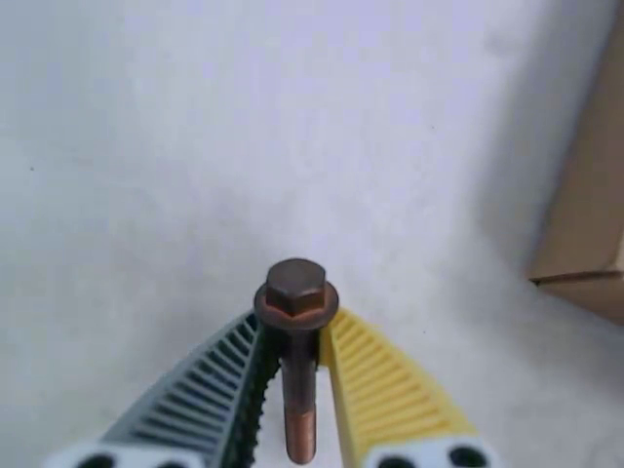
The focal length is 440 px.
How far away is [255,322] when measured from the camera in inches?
4.60

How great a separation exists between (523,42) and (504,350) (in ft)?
0.421

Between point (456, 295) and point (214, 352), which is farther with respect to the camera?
point (456, 295)

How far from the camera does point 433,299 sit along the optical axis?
0.535ft

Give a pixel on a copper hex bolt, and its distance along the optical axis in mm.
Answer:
[296, 292], 106 mm

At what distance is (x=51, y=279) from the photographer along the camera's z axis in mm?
155

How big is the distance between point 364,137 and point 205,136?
6.2 centimetres

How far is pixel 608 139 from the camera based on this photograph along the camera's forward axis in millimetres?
148

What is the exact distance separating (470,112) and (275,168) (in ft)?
0.271

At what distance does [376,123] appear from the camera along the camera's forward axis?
0.576ft

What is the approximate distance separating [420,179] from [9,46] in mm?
169

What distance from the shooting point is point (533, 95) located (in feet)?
0.601

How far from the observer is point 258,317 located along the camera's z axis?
112 millimetres

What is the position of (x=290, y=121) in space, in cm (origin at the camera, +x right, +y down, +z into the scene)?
(-0.8, -4.6, 17.3)

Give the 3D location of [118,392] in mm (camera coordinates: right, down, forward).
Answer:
(-65, 52, 149)

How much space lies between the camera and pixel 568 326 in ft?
0.540

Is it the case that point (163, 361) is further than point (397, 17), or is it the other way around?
point (397, 17)

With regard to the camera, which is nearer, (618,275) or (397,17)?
(618,275)
